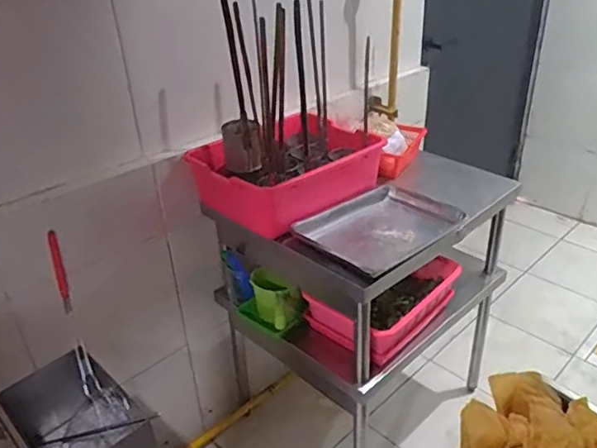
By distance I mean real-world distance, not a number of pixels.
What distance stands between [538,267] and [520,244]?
0.154 meters

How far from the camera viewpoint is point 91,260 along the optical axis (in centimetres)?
132.3

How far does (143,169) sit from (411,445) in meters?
1.170

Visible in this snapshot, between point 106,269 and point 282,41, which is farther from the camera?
point 106,269

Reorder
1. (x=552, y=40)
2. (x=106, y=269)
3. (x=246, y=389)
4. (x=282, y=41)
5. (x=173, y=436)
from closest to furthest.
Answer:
(x=282, y=41) < (x=106, y=269) < (x=173, y=436) < (x=246, y=389) < (x=552, y=40)

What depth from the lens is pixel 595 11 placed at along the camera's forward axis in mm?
2220

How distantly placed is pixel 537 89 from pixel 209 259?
1.796 meters

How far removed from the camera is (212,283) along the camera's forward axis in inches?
65.28

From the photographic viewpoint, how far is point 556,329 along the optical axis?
207.7 cm

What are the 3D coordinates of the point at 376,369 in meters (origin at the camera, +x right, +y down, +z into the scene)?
(0.190, 0.352, 1.321)

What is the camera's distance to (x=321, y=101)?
1440 mm

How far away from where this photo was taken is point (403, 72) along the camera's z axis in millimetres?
1786

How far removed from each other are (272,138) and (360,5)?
0.579 metres

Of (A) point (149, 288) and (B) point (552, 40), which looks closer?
(A) point (149, 288)

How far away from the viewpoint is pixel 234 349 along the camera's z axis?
5.713 ft

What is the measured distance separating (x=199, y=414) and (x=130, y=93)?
95.8cm

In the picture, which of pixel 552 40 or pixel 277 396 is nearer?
pixel 277 396

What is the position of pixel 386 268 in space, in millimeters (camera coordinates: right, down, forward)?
(180, 90, 1114)

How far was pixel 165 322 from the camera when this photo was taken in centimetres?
152.5

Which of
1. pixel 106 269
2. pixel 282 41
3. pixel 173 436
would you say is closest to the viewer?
pixel 282 41

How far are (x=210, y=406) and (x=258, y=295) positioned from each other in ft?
1.587

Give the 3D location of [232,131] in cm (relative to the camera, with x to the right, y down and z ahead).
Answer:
(-15.3, -21.5, 129.9)

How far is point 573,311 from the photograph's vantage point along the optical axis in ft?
7.076
